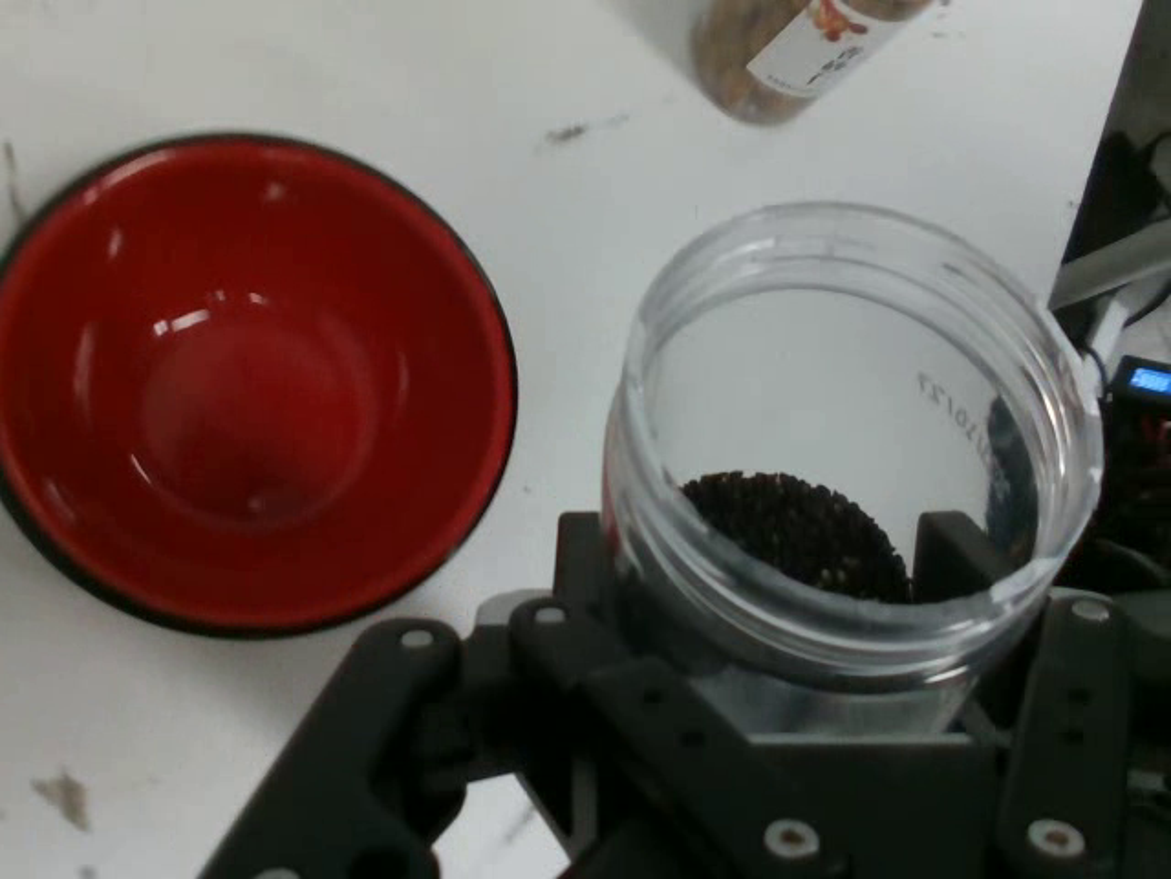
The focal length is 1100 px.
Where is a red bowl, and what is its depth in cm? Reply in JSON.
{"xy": [258, 365], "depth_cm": 38.7}
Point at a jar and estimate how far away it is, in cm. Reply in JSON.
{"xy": [838, 347], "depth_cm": 19.1}
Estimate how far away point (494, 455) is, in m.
0.354
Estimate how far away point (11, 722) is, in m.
0.352
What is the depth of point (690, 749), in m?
0.105
